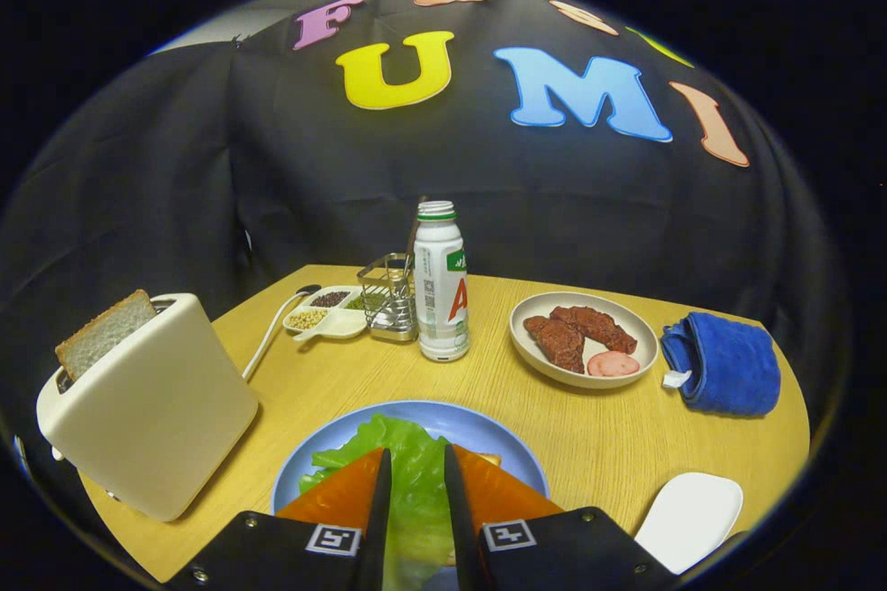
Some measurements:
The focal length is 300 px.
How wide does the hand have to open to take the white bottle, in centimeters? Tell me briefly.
Approximately 5.4 centimetres.

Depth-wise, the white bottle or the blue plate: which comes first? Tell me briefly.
The blue plate, by the look of it.

